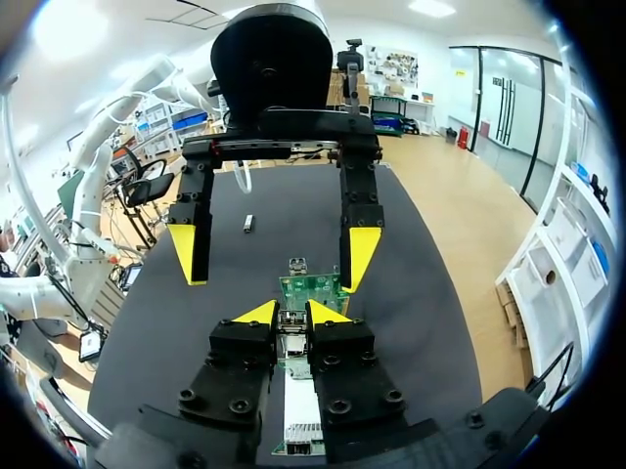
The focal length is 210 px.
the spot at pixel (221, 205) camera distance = 55.0 centimetres
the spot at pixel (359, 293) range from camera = 31.9 centimetres
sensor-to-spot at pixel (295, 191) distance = 56.5 centimetres
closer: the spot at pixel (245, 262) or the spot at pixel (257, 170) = The spot at pixel (245, 262)
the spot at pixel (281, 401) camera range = 19.9 centimetres
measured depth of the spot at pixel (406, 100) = 295.3 centimetres
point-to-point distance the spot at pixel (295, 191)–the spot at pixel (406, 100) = 387.7 centimetres
